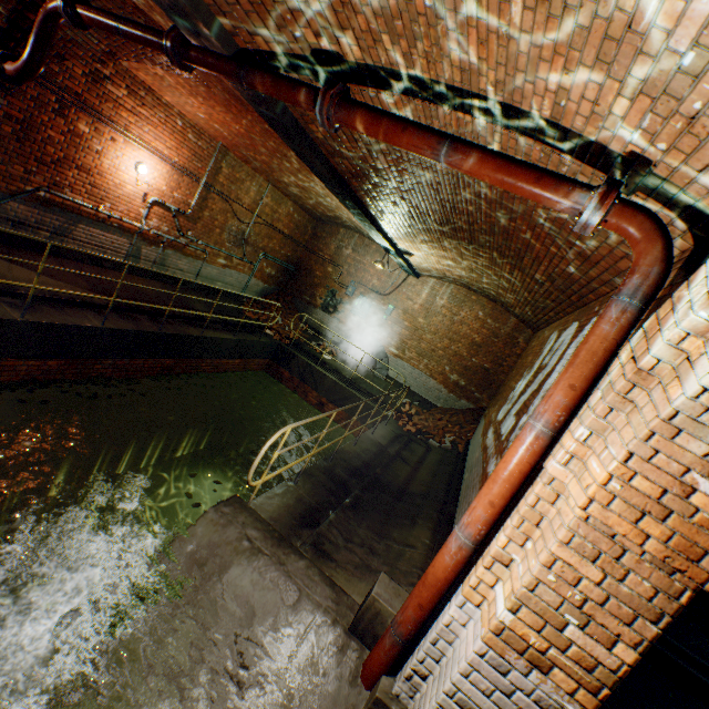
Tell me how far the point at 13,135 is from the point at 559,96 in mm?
8324

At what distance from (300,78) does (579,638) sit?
5.18 meters

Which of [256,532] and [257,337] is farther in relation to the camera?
[257,337]

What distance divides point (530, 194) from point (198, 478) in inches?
469

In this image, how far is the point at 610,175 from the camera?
272 centimetres

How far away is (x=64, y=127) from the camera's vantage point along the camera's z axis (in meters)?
6.54

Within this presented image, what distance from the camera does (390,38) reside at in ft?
9.09

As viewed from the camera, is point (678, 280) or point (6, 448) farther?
point (6, 448)

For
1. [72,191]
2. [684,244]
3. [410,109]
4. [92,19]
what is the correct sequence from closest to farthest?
[684,244] < [410,109] < [92,19] < [72,191]

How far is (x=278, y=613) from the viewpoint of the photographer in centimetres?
312

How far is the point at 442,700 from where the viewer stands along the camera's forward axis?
7.71 ft

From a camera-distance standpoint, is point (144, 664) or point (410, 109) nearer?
point (144, 664)

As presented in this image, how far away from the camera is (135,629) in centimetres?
266

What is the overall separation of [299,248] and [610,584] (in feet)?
46.4

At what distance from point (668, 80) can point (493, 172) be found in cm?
99

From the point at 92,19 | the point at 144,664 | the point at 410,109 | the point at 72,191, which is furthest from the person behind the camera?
the point at 72,191

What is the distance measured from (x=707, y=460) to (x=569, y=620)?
1.20m

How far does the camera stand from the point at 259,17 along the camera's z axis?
3039 millimetres

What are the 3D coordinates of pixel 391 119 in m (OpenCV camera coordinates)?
(0.30, -1.91, 2.88)

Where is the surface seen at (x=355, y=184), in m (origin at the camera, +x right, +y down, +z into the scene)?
(0.01, -2.94, 6.13)

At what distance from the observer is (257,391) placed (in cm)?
1270

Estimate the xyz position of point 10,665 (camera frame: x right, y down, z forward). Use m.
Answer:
(-2.91, 2.63, 3.00)

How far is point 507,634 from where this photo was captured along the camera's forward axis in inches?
87.4
